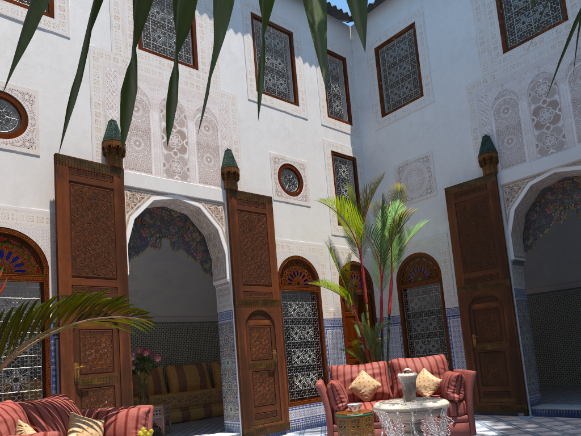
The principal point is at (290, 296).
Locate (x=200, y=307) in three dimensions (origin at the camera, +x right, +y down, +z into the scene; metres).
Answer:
(-1.33, 0.17, 7.36)

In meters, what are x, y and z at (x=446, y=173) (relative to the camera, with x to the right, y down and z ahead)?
(1.80, -1.42, 5.73)

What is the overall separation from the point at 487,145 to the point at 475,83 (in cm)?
78

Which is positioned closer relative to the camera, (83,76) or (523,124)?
(83,76)

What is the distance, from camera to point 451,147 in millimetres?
5686

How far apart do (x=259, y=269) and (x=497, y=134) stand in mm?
2900

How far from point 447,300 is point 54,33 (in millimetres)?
4656

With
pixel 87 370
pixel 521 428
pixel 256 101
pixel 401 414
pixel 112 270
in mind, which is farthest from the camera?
pixel 256 101

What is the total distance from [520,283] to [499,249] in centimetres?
43

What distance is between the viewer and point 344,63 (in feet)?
22.0

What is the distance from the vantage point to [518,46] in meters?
5.12

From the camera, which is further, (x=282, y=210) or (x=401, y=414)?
(x=282, y=210)

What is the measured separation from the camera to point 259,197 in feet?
17.4

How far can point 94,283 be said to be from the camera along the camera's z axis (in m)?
4.00

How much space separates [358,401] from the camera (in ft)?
15.0

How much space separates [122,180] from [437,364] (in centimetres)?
327

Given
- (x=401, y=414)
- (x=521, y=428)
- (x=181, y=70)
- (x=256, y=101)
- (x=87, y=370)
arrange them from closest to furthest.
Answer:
(x=401, y=414) → (x=87, y=370) → (x=521, y=428) → (x=181, y=70) → (x=256, y=101)

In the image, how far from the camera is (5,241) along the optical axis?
3.72 m

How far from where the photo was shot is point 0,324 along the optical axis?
18.5 feet

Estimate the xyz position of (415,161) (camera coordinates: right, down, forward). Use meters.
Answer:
(1.52, -1.64, 6.06)

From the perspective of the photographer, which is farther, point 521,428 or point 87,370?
point 521,428

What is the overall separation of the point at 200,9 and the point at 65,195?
269 centimetres

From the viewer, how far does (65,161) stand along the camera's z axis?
3965 millimetres
